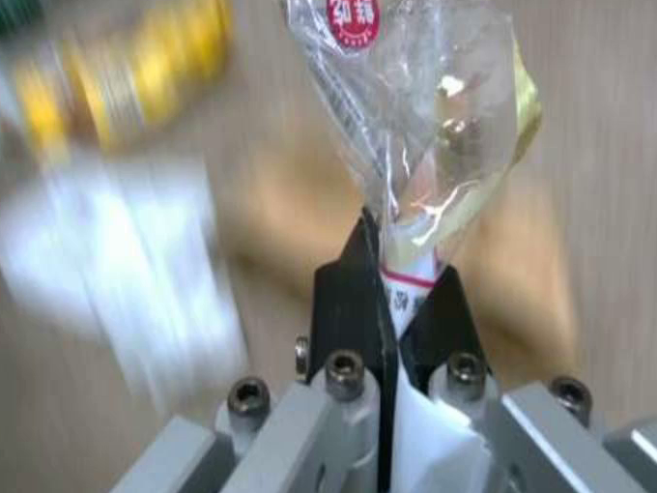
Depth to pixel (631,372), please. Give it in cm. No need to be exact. 20
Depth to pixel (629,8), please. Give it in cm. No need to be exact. 41
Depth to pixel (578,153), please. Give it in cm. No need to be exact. 28
